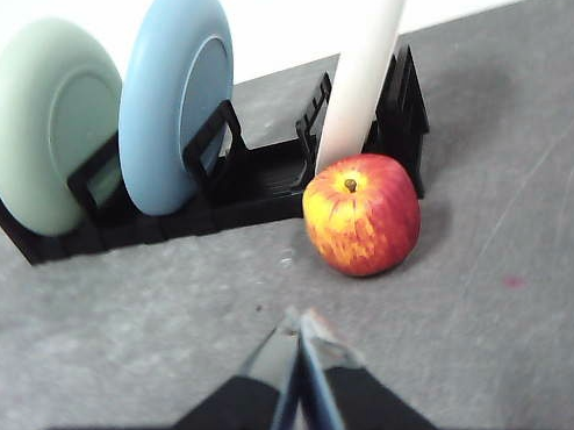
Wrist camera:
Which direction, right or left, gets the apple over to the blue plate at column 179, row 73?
left
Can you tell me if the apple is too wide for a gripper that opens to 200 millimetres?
no
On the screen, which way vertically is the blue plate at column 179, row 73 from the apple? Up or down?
up
